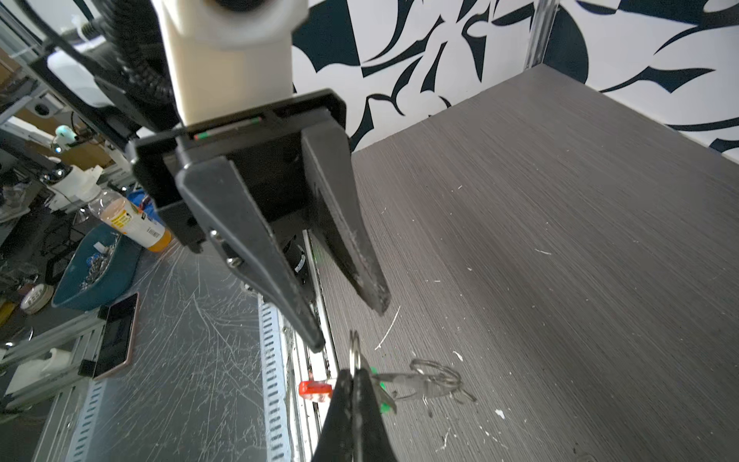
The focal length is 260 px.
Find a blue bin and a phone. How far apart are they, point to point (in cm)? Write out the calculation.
Blue bin: pixel (111, 284), depth ≈ 59.6 cm
Phone: pixel (116, 345), depth ≈ 54.5 cm
Offset in the image plane ≈ 12.5 cm
Depth offset = 59.6 − 54.5 = 5.1 cm
Straight-line distance = √(offset in the image plane² + depth offset²) = √(12.5² + 5.1²) = 13.5 cm
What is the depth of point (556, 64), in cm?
67.4
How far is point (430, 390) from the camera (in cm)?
36.1
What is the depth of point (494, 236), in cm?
45.8
